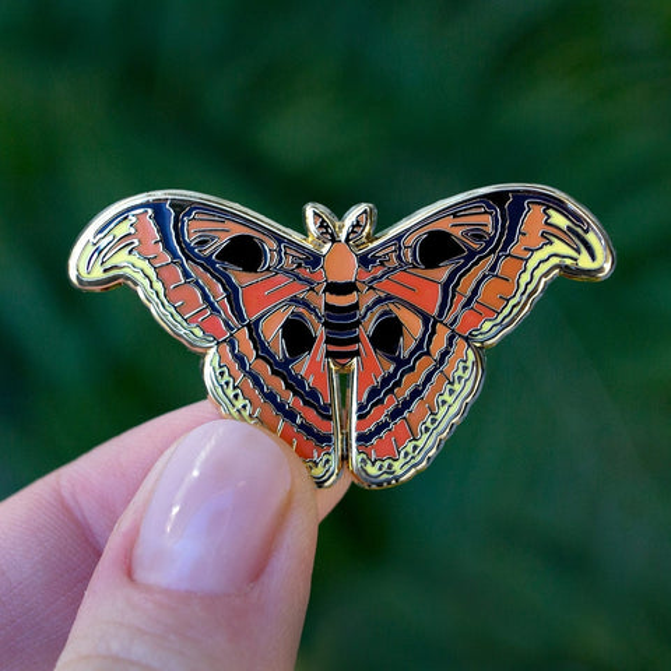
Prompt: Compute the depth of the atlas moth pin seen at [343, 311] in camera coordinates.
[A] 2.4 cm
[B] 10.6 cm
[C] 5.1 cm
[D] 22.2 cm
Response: B

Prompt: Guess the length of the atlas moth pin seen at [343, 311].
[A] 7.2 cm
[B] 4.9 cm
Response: B

